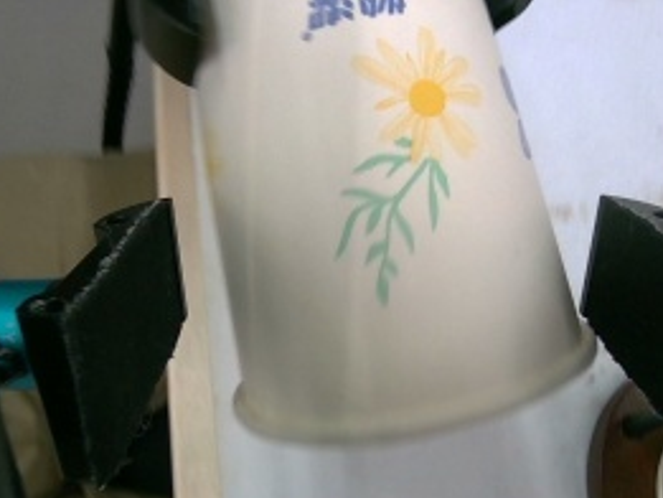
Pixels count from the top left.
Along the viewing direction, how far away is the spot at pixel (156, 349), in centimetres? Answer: about 9.3 centimetres
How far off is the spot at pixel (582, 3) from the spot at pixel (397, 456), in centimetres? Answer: about 26.5 centimetres
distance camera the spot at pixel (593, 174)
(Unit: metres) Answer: about 0.254 metres
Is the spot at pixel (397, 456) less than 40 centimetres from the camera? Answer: yep
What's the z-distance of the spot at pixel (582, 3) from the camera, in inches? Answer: about 12.1 inches
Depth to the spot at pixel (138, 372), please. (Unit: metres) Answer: about 0.086 metres
